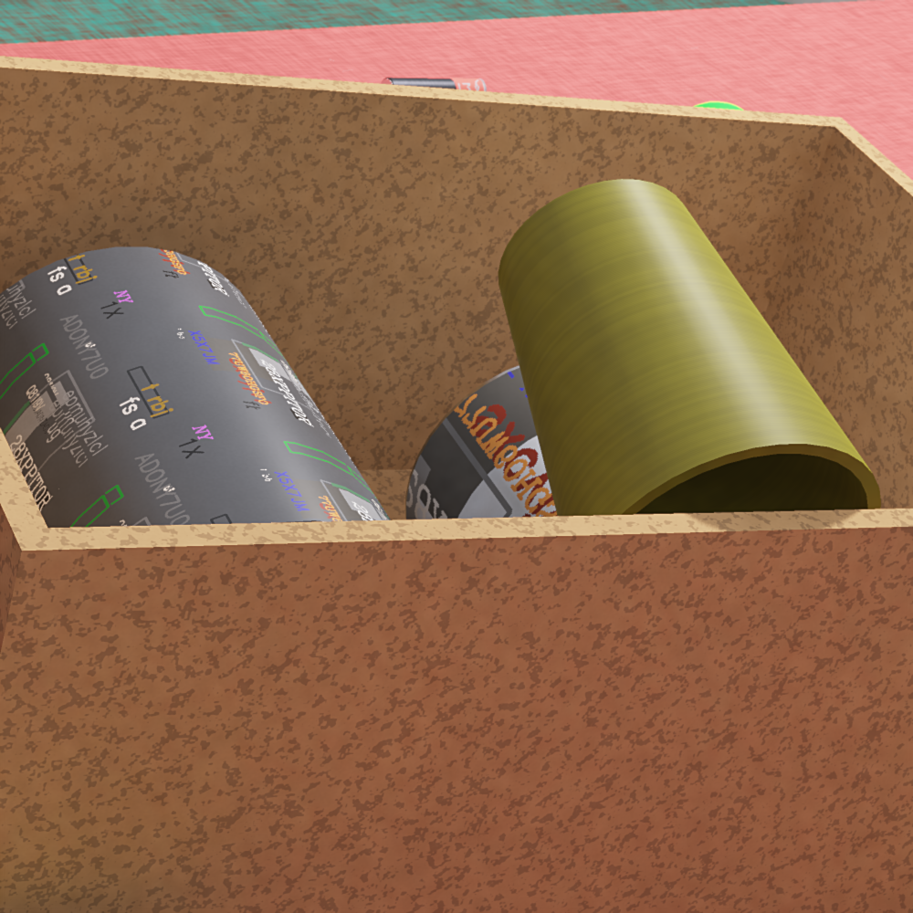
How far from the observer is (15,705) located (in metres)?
0.426

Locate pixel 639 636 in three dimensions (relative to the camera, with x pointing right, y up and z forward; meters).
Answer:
(0.037, -0.036, 0.483)

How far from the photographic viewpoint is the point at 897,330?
0.663 meters

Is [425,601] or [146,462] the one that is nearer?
[425,601]

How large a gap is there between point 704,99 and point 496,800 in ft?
1.923

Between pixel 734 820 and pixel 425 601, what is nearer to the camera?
pixel 425 601

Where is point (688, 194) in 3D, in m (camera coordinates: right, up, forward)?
(0.066, 0.074, 0.680)

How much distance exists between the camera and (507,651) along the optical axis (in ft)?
1.540

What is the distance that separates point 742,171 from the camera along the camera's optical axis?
683mm

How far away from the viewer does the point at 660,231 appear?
53.4cm

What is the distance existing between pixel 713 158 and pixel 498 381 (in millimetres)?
111

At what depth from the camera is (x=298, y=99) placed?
61.0 cm

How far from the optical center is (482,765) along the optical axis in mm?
486

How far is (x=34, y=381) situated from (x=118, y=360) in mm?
21

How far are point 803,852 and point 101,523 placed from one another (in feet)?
0.577

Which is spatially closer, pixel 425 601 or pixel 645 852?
pixel 425 601

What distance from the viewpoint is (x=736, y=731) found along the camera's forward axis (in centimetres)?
51.2

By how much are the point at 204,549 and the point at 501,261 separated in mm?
154

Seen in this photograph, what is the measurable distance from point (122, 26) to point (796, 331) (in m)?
2.084

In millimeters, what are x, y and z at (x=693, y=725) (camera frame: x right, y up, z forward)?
(50, -56, 505)

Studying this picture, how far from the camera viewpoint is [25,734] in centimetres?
43.1
